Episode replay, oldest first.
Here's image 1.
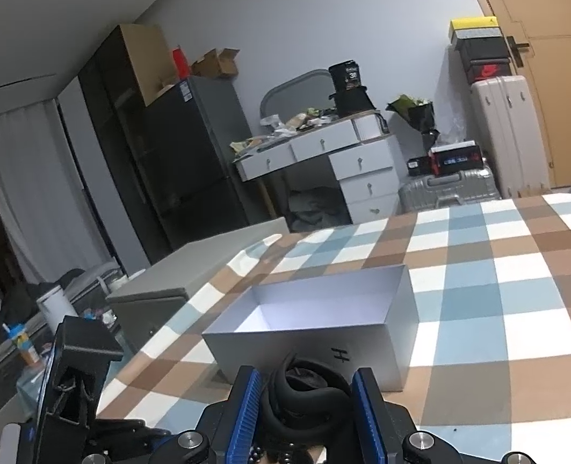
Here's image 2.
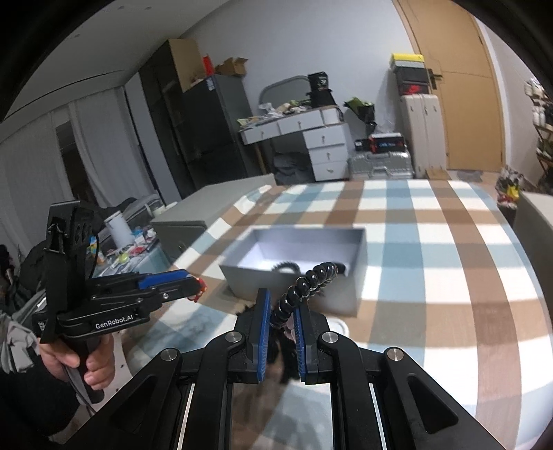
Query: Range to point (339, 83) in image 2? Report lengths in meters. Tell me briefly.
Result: 1.61 m, roughly.
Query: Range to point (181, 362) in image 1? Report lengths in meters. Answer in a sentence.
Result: The depth is 0.40 m.
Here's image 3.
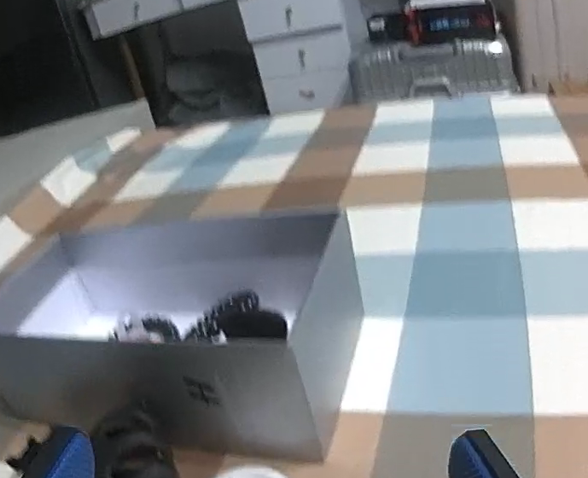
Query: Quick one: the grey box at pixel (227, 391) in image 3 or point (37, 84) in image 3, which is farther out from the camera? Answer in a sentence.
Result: It's point (37, 84) in image 3.
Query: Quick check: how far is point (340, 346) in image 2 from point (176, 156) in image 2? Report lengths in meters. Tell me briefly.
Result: Estimated: 2.97 m.
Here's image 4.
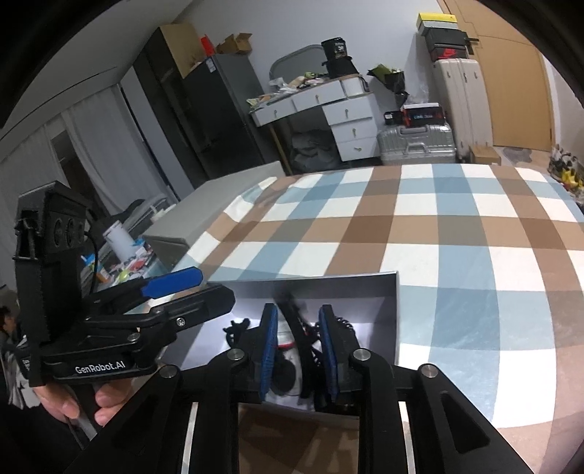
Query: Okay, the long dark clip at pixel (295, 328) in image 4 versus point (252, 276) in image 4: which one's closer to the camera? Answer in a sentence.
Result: The long dark clip at pixel (295, 328) in image 4 is closer to the camera.
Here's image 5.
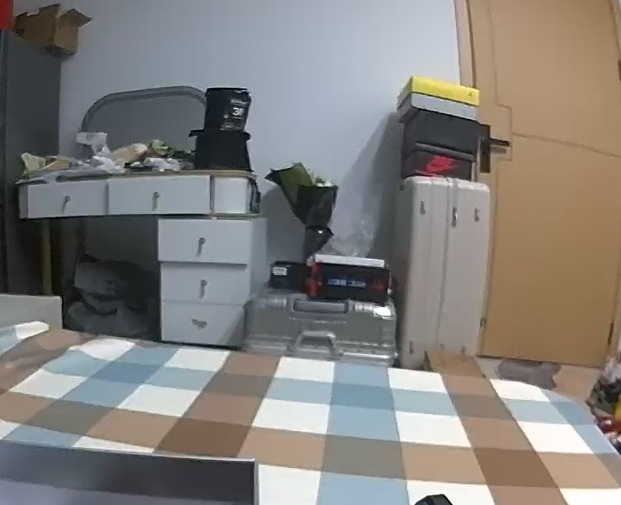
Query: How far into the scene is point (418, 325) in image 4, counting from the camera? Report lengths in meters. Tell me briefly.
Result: About 0.17 m.
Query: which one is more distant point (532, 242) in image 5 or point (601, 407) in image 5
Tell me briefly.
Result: Probably point (532, 242) in image 5.
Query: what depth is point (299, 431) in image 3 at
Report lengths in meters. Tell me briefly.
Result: Roughly 0.19 m.
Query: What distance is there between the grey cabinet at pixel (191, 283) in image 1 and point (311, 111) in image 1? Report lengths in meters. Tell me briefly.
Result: Straight line: 1.62 m.
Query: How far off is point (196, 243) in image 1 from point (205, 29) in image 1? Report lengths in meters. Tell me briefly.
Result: Roughly 2.23 m.
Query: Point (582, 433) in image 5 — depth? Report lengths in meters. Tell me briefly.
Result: Estimated at 0.42 m.
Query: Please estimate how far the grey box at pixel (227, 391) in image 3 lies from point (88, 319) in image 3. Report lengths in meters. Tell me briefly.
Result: Close to 0.17 m.
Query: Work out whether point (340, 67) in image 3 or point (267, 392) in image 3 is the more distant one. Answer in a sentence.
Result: Point (340, 67) in image 3 is the more distant one.
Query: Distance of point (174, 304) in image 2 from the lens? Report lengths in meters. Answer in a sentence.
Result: It's 0.33 m away.
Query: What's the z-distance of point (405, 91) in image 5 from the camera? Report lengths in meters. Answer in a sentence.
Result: Point (405, 91) in image 5 sits about 1.85 m away.
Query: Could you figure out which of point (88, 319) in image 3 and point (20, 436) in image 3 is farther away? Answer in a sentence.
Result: Point (88, 319) in image 3 is deeper.
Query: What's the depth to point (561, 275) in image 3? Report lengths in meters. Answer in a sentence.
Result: The camera is 0.26 m from point (561, 275) in image 3.
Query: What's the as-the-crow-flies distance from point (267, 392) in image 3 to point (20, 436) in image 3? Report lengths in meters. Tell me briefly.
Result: approx 0.16 m
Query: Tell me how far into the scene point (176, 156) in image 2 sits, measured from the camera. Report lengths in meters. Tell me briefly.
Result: Looks like 2.42 m.
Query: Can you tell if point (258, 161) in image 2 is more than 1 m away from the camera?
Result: Yes.
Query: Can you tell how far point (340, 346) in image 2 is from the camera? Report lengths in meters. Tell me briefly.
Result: Close to 0.07 m.
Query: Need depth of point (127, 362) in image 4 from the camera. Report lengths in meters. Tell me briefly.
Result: About 0.08 m.
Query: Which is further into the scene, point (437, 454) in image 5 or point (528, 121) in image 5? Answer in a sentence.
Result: Point (528, 121) in image 5 is further.
